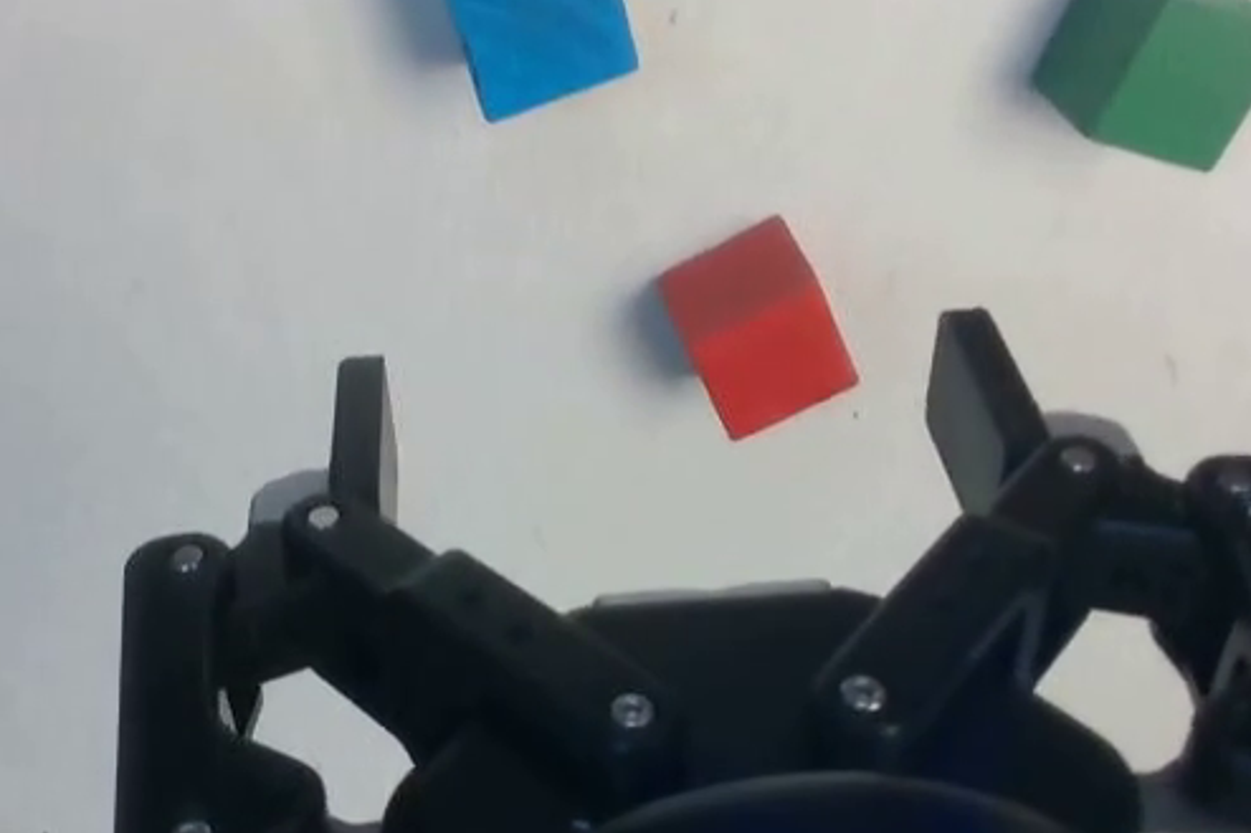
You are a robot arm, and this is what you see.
Q1. Does the width of the red cube located at (758, 330) exceed 10 cm?
a: No
b: Yes
A1. a

Q2. Please estimate how far the green cube located at (1156, 54) lies from the blue cube located at (535, 24).
a: 10.7 cm
b: 19.6 cm
c: 35.9 cm
A2. b

Q3. Say which is more distant from the camera: the blue cube located at (535, 24) or the red cube located at (758, 330).
a: the blue cube
b: the red cube
A3. b

Q4. What is the distance between the camera and the green cube located at (1156, 54)?
a: 228.0 cm
b: 48.3 cm
c: 104.9 cm
d: 22.2 cm
A4. b

